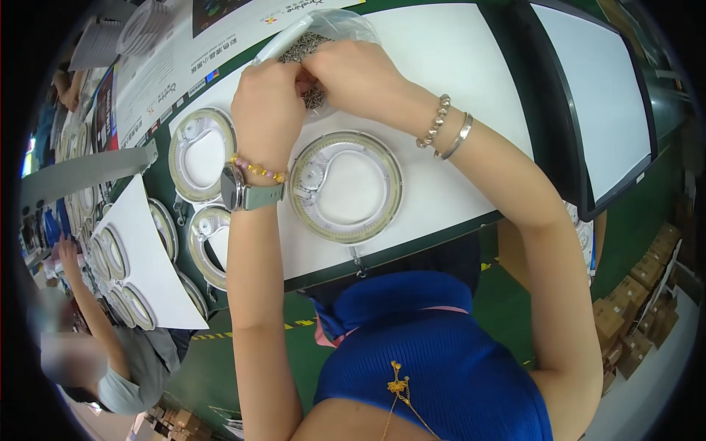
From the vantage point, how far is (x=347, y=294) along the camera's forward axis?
1.362ft

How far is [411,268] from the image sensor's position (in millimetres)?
389

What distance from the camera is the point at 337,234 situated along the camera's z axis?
265 mm

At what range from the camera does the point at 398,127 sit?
17.0 cm

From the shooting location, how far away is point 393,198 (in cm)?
25.2

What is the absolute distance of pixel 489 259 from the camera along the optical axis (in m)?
1.14

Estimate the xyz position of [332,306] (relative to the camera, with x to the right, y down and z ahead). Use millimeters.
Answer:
(-67, 160, 432)

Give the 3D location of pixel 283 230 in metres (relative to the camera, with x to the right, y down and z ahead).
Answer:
(-0.112, 0.005, 0.292)

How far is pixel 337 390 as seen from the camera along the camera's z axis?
7.24 inches

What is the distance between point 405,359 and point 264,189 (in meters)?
0.20

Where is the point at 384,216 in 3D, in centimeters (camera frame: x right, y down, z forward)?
(2.1, -1.2, 25.7)

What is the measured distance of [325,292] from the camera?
45.6 cm

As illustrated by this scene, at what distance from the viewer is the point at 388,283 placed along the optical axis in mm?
377
